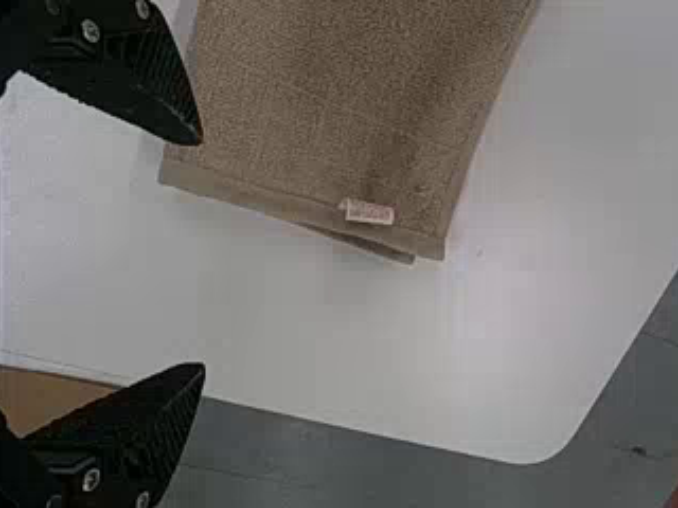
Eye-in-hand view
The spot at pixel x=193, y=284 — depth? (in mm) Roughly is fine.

Maybe 291 millimetres.

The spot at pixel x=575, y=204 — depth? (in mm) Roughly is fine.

Maybe 298 millimetres.

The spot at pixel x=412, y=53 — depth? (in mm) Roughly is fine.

Maybe 250 millimetres.

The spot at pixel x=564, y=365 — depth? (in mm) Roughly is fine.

Maybe 345 millimetres.

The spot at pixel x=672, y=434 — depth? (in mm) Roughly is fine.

Maybe 1544 millimetres.

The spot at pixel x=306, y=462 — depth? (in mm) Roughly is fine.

Maybe 1371 millimetres.

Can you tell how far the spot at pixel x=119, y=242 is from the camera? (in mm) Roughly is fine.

Roughly 278 millimetres.

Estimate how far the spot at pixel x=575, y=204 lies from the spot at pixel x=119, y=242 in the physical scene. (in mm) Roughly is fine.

Approximately 288 millimetres.

